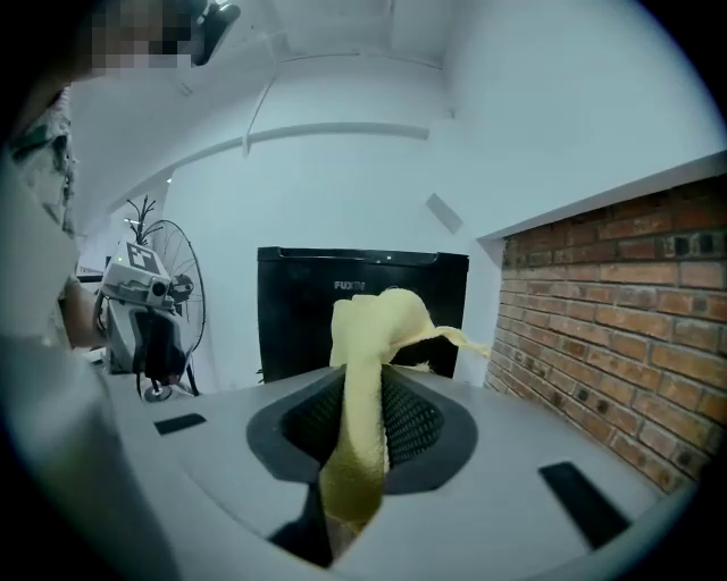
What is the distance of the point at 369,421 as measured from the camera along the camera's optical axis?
9.1 centimetres

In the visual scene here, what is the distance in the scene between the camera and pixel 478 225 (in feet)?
2.315

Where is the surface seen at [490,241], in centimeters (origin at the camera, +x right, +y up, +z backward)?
(62.0, 22.5, -73.4)

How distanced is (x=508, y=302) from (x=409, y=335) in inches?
33.16

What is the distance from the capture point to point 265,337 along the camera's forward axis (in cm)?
33.6

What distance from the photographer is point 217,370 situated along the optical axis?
0.961 m

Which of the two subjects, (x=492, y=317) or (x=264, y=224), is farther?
(x=264, y=224)

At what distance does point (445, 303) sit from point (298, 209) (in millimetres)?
963

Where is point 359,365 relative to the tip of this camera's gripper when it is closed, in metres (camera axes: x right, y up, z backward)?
(0.003, 0.005, 0.009)

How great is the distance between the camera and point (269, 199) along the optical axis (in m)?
0.922

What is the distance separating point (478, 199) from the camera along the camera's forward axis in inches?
26.96

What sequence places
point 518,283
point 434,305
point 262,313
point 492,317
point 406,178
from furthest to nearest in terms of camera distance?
1. point 406,178
2. point 492,317
3. point 518,283
4. point 262,313
5. point 434,305

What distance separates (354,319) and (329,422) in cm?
6.7

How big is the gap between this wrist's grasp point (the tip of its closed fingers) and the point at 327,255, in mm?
234

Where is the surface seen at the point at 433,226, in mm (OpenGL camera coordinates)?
(385, 341, -913)

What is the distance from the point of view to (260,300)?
33.2cm

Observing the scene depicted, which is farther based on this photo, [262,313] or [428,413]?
[262,313]

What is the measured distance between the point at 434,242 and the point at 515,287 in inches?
18.78

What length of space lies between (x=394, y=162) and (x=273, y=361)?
1146 millimetres

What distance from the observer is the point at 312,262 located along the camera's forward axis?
30.8cm

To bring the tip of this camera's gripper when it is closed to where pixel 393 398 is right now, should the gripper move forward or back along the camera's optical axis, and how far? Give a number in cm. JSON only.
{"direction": "back", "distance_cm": 1.9}

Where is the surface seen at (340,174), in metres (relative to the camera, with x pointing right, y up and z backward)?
(-0.153, 0.669, -0.913)

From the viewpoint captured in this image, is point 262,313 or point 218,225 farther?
point 218,225

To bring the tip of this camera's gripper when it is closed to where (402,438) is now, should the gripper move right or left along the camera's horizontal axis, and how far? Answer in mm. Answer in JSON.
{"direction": "right", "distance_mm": 27}

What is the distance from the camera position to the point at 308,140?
90.8 cm

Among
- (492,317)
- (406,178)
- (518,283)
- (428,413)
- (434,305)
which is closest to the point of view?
(428,413)
